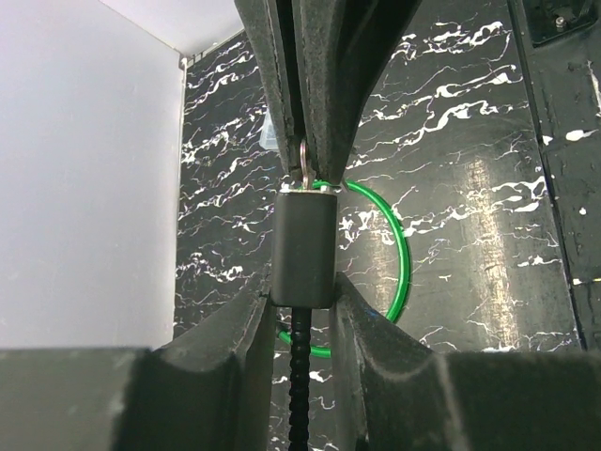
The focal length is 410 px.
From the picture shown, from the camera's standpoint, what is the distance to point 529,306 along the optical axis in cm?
45.1

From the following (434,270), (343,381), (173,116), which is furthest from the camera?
(173,116)

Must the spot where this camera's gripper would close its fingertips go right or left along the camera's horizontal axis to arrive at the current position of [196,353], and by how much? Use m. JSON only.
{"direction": "left", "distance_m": 0.019}

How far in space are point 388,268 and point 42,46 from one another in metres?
0.751

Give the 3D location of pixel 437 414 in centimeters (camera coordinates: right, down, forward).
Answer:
(1.4, 1.9, 4.0)

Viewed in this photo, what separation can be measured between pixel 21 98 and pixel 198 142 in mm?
331

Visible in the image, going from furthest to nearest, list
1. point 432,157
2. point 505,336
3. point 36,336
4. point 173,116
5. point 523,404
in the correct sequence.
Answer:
point 173,116 → point 36,336 → point 432,157 → point 505,336 → point 523,404

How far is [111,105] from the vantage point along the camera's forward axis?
2.813 feet

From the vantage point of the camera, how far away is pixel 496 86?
0.526m

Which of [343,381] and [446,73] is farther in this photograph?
[446,73]

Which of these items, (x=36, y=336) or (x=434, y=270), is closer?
(x=434, y=270)

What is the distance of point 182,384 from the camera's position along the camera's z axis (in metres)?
0.044

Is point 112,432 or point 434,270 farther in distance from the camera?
point 434,270

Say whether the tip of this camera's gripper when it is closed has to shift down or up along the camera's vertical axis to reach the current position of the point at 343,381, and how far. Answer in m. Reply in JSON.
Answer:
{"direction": "down", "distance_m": 0.019}

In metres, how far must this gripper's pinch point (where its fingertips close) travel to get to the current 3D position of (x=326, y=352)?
0.475

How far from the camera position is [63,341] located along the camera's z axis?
69.6 centimetres

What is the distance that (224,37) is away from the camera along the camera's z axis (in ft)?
3.091

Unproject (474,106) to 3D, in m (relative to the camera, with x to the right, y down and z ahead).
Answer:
(0.234, -0.159, 0.539)

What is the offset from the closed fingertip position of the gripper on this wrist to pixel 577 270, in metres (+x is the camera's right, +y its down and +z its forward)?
(0.300, 0.029, 0.282)

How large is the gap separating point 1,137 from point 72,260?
0.234 metres

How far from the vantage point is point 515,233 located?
47.6 centimetres

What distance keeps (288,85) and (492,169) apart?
0.468m

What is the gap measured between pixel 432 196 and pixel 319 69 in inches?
18.85

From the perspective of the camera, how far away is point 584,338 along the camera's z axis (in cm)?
41.6

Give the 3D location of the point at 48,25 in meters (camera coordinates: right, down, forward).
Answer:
(-0.483, -0.383, 0.783)

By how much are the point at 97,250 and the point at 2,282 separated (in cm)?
16.3

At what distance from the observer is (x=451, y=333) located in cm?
49.8
